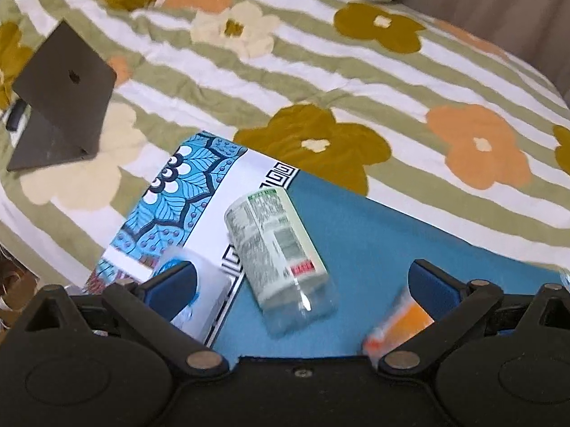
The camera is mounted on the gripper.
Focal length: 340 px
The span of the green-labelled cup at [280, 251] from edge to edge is 2.3 inches.
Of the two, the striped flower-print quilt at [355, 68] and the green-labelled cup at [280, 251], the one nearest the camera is the green-labelled cup.
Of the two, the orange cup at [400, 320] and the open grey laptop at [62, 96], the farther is the open grey laptop.
